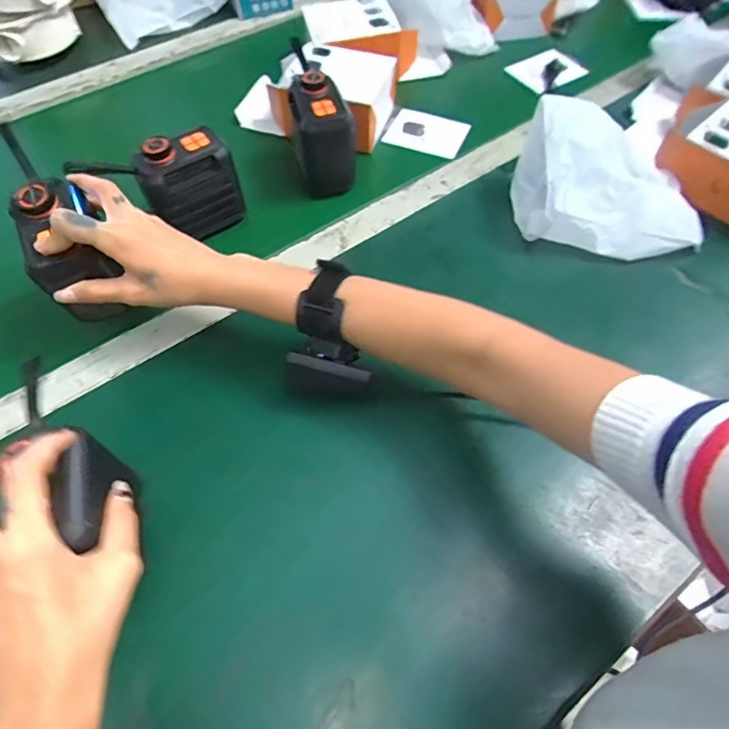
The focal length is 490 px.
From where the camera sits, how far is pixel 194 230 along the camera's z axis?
0.51 meters

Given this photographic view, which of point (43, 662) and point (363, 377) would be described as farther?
point (363, 377)

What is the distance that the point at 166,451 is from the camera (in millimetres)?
412

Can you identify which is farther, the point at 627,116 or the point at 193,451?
the point at 627,116

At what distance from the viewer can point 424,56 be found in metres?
0.71

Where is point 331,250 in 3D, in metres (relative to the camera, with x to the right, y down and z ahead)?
(-0.035, -0.119, 0.513)

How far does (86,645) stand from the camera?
0.24 m

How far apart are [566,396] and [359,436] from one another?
0.19m

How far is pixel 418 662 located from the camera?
419 mm

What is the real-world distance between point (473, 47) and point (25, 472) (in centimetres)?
71.5

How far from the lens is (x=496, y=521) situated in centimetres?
40.5

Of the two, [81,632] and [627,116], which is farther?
[627,116]

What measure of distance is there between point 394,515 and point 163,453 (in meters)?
0.20

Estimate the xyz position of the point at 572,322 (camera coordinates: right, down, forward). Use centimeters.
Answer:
(21.3, -4.4, 50.6)

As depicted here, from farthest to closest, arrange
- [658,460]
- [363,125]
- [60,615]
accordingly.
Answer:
[363,125], [60,615], [658,460]

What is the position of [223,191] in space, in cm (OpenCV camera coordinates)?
(-14.0, -17.1, 48.9)

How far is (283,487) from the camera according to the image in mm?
422

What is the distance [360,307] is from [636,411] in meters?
0.18

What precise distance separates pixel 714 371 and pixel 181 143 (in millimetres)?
544

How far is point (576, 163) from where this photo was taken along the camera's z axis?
1.500 feet

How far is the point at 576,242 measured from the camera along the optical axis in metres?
0.49

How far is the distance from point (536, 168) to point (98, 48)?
2.132 feet

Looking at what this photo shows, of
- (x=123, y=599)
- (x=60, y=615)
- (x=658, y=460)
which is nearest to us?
(x=658, y=460)
